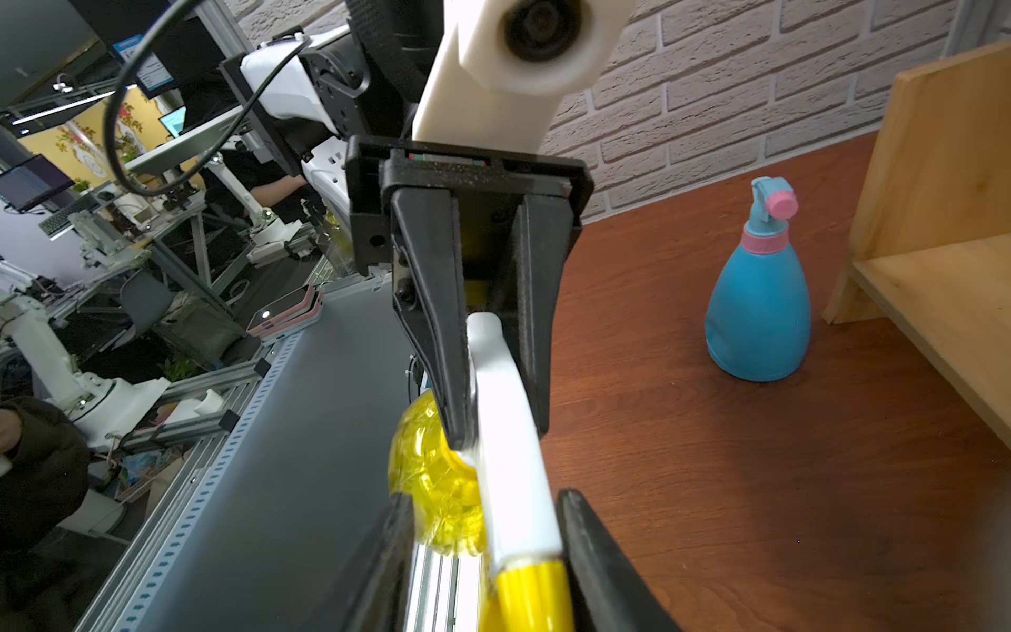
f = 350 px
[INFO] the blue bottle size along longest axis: 18.7 centimeters
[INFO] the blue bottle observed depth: 31.2 centimeters
